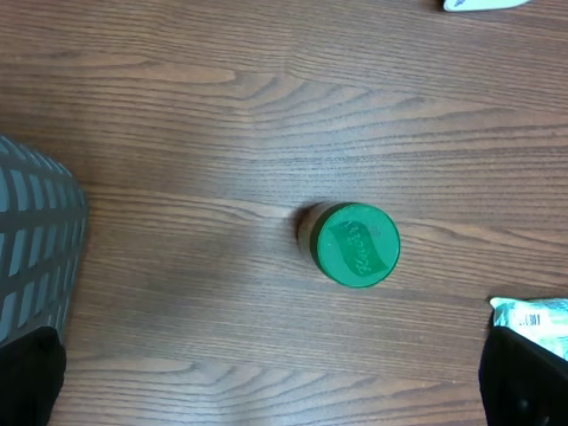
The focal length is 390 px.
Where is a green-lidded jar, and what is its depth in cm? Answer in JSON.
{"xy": [348, 234], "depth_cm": 29.3}
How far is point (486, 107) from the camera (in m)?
0.380
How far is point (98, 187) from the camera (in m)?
0.363
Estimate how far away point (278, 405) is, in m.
0.382
